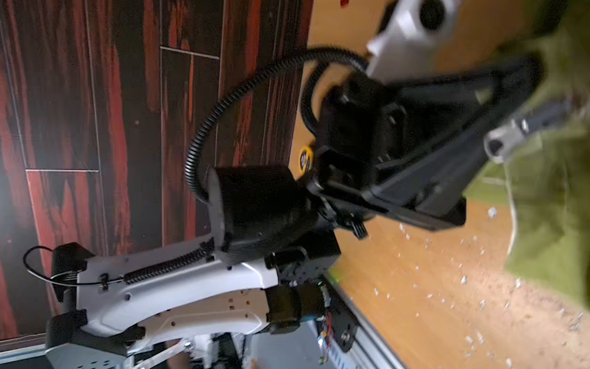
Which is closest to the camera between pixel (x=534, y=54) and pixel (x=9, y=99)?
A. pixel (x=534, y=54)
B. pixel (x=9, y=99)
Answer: A
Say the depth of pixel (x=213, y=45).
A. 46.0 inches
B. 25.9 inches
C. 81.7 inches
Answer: B
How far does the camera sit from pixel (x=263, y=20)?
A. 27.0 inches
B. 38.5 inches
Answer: A
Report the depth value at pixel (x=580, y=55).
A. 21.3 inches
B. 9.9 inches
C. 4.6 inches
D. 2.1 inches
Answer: C
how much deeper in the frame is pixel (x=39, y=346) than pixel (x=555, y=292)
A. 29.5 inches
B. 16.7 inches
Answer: B
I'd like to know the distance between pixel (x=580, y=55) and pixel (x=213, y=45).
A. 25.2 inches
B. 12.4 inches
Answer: A
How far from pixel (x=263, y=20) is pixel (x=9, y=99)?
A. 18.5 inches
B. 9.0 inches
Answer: A
